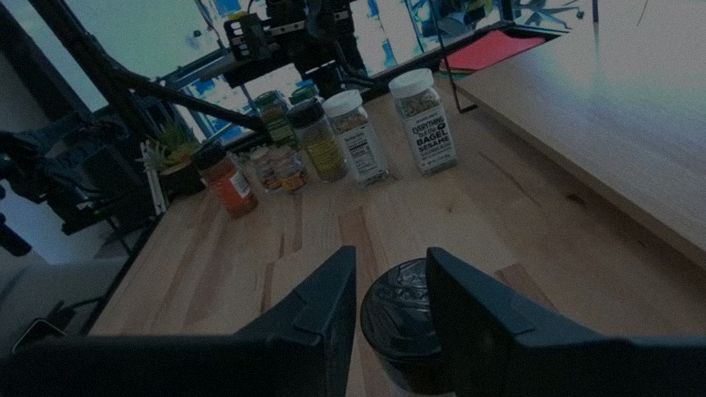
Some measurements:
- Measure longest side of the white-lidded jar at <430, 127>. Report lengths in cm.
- About 11.1 centimeters
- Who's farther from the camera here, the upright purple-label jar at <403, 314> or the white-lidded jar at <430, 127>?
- The white-lidded jar
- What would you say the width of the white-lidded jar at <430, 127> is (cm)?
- About 4.5 centimeters
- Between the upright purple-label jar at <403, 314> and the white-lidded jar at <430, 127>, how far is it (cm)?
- About 28.2 centimeters
